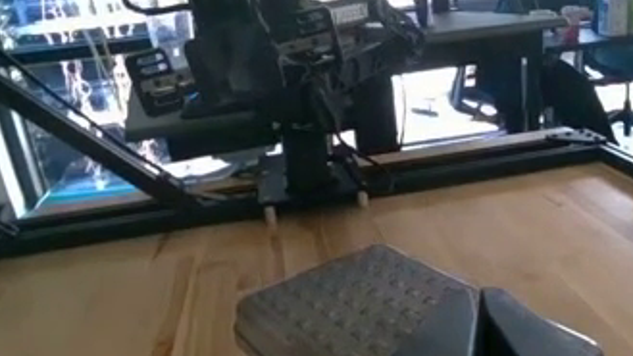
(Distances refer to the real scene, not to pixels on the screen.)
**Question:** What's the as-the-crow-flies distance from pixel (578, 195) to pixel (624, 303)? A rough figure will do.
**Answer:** My estimate is 0.24 m.

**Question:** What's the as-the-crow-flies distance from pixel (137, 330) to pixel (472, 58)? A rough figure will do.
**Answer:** My estimate is 0.77 m.

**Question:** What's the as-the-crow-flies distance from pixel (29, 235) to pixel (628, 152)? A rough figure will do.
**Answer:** My estimate is 0.70 m.

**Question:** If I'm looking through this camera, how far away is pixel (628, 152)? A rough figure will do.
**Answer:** The camera is 0.72 m from pixel (628, 152).

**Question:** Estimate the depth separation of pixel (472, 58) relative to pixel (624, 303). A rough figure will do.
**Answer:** By about 0.64 m.

